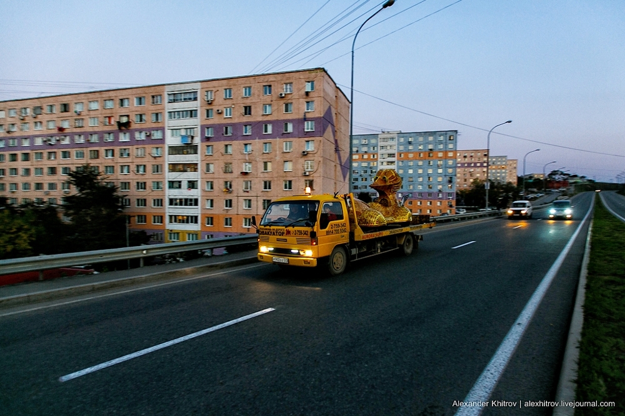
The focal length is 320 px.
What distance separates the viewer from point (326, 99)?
126 ft

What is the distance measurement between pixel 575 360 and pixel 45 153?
61629 mm

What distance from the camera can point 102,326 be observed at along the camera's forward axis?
4.85m

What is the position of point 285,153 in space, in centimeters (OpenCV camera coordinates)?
(-315, -640, 3847)

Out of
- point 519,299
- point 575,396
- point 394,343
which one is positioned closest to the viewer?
point 575,396

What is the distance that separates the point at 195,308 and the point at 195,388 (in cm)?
264

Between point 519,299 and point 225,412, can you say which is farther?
point 519,299

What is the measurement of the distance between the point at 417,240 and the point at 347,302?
6940 millimetres

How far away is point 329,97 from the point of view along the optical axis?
129ft

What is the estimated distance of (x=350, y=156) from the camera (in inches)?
688

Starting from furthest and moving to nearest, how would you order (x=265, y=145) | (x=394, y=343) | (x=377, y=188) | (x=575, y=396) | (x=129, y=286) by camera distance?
1. (x=265, y=145)
2. (x=377, y=188)
3. (x=129, y=286)
4. (x=394, y=343)
5. (x=575, y=396)

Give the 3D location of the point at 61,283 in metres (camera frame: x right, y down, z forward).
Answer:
(-5.45, 1.65, 7.05)

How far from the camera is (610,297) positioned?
5.53 metres

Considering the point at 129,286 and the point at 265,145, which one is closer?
the point at 129,286

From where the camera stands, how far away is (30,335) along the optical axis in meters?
4.57

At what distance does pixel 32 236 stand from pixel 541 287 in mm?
16308

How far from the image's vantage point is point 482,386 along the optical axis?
3207mm

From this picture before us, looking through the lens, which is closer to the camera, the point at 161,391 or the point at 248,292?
the point at 161,391

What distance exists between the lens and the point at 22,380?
11.0 feet

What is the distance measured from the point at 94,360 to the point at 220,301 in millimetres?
2433

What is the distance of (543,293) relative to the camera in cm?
650

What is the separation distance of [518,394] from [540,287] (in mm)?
4804

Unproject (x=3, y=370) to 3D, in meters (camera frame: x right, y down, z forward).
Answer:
(-3.40, 1.79, 3.58)
